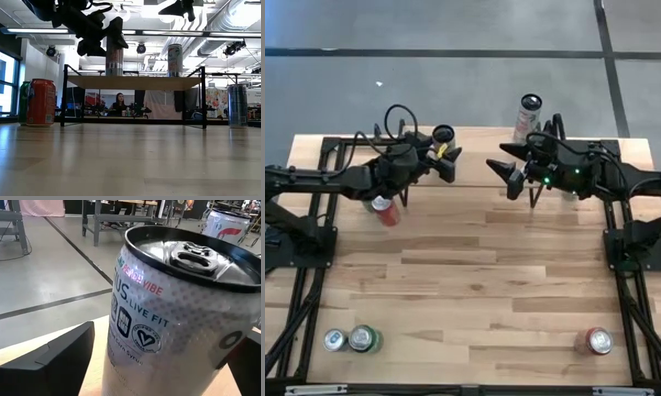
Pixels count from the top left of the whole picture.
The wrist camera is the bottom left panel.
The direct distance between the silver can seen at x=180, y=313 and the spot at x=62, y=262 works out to 269.7 cm.
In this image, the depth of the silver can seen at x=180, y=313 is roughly 6.4 cm.
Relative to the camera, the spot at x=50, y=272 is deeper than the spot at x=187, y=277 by 220.5 cm.
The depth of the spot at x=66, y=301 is 185.5 cm.
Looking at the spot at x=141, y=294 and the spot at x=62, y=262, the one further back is the spot at x=62, y=262.
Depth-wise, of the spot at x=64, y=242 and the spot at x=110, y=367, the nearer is the spot at x=110, y=367.
